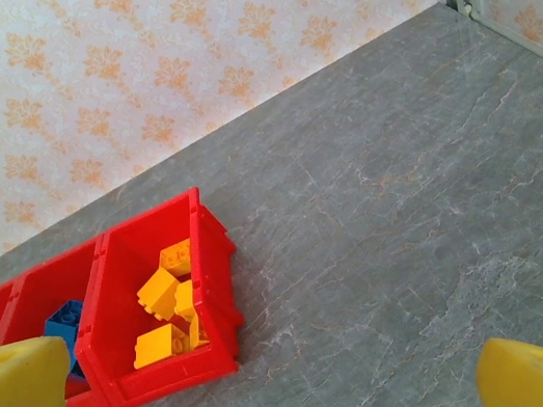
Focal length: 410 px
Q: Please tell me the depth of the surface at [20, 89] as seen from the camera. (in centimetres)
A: approximately 56 cm
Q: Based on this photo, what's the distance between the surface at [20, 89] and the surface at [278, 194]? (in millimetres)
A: approximately 398 mm
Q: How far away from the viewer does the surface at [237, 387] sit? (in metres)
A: approximately 0.35 m
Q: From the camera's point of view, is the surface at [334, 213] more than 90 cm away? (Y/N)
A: N
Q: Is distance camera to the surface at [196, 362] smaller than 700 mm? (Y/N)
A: Y
